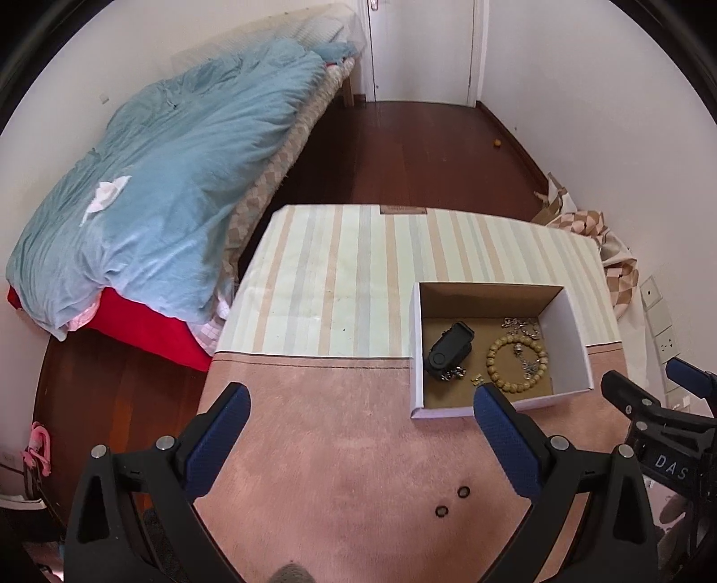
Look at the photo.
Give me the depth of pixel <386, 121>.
Approx. 62.1 inches
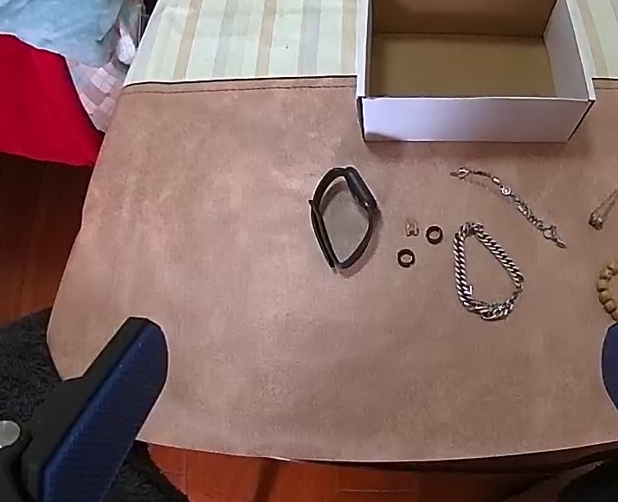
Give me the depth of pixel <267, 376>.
Approx. 15.6 inches
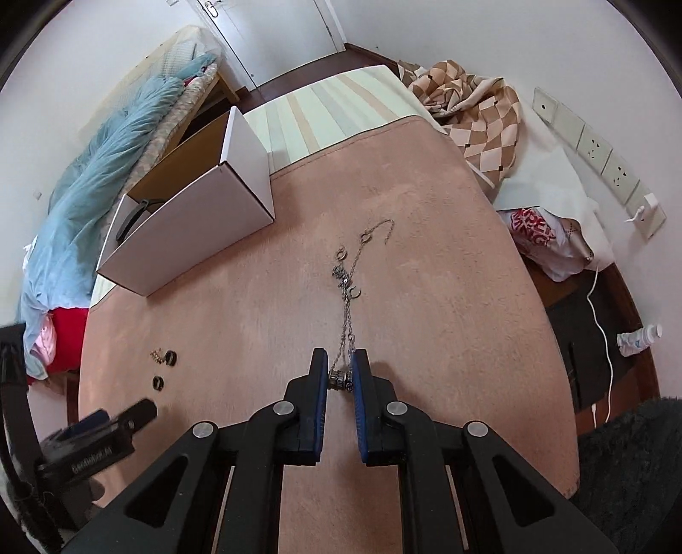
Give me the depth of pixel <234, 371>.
Approx. 6.4 inches
